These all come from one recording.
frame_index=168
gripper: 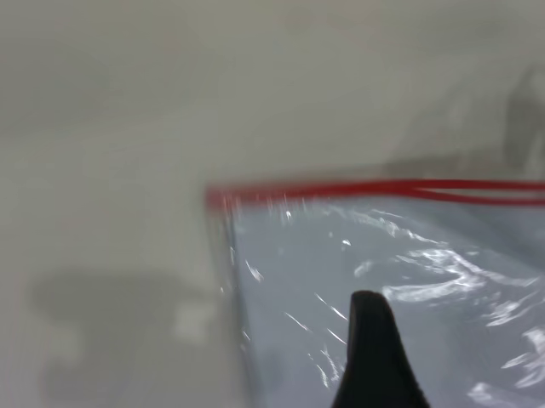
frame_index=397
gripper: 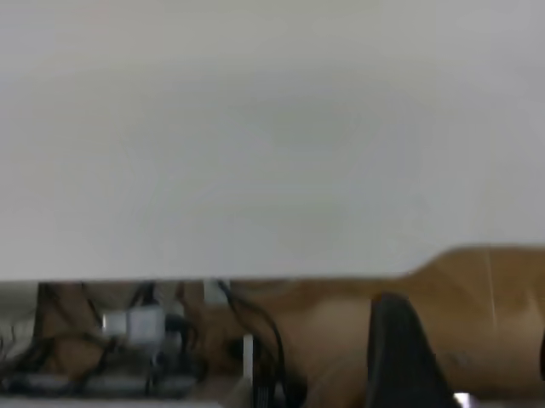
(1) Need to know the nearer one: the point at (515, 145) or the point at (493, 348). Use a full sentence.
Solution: For the point at (515, 145) versus the point at (493, 348), closer to the camera is the point at (515, 145).
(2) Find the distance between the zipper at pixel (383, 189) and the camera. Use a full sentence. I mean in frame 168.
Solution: The estimated depth of the zipper at pixel (383, 189) from the camera is 42 cm.
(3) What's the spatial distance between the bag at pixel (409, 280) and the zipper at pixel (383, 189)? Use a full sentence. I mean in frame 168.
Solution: The direct distance between the bag at pixel (409, 280) and the zipper at pixel (383, 189) works out to 8 cm.
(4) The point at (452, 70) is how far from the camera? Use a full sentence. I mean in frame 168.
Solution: Measured from the camera, the point at (452, 70) is 46 cm away.
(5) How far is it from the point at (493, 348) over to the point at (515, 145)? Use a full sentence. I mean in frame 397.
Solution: The straight-line distance between the point at (493, 348) and the point at (515, 145) is 129 cm.
